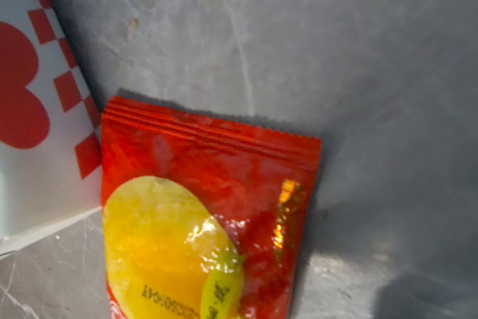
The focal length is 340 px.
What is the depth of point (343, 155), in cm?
9.2
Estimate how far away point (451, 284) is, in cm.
8.7
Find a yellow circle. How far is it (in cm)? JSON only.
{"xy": [196, 232], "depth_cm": 10.6}
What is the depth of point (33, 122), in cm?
10.7
